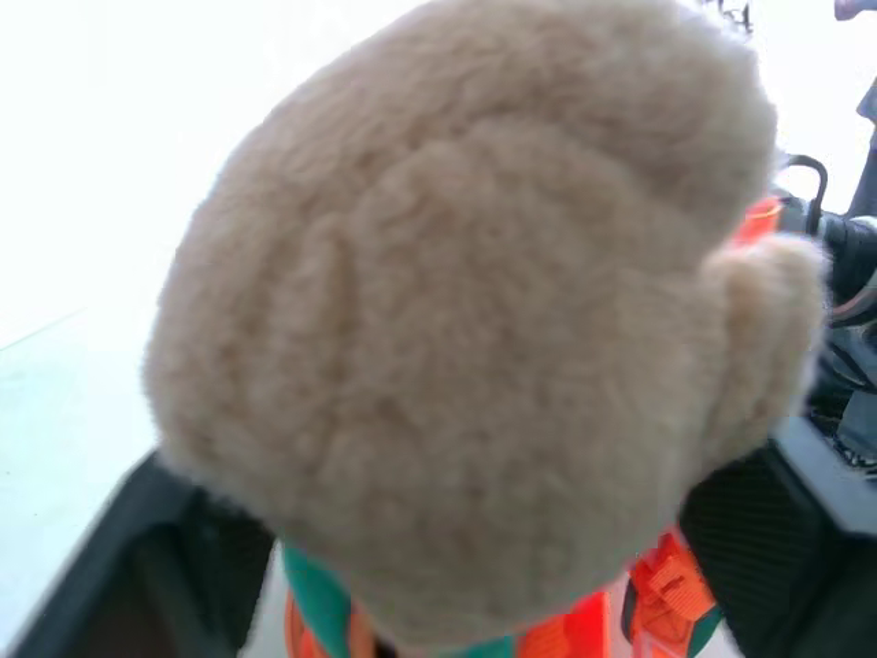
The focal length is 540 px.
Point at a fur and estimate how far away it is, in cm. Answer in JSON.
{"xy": [463, 339], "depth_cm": 5.3}
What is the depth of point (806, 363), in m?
0.061
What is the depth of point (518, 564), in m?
0.057
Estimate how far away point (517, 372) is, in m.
0.053
